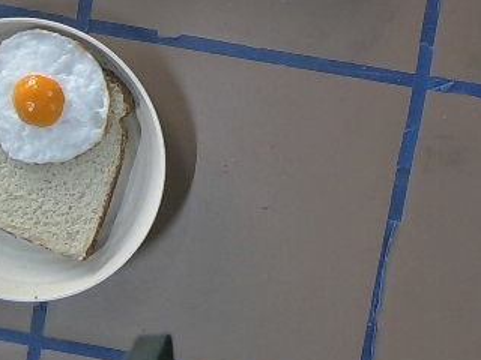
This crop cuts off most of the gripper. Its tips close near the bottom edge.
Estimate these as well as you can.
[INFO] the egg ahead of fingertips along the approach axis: 12.3 in
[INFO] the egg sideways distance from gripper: left 8.1 in
